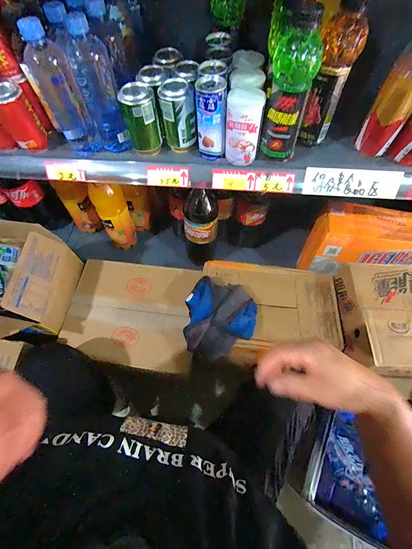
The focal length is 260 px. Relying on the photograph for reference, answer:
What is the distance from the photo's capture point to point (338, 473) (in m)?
0.578

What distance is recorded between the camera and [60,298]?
69.5 centimetres

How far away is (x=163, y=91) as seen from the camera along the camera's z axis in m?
0.470

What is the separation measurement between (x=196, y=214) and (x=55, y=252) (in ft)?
1.264

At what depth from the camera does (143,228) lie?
0.968 m

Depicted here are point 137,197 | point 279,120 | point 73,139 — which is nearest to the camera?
point 279,120

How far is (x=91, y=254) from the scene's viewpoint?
3.264 ft

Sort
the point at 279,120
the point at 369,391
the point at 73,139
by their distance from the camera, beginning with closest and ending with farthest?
1. the point at 369,391
2. the point at 279,120
3. the point at 73,139

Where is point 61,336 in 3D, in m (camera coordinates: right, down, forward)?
(-0.391, 0.166, 0.708)

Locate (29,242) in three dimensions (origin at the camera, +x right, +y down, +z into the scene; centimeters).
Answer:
(-42.5, -7.7, 63.0)

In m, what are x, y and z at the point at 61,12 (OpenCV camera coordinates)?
(-0.224, -0.405, 0.405)

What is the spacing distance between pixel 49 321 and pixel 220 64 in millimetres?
679

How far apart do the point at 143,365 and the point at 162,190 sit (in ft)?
1.923

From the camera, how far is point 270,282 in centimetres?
67.7

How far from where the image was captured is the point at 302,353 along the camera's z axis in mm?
271

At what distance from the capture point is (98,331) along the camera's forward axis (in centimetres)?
71.0

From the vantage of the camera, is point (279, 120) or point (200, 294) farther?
point (200, 294)

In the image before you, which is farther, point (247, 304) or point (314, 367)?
point (247, 304)

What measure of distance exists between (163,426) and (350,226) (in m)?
0.612

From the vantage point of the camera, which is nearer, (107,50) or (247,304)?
(107,50)

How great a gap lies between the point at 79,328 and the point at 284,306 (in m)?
0.559

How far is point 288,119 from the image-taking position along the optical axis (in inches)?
17.37

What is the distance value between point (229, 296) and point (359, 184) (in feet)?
1.164
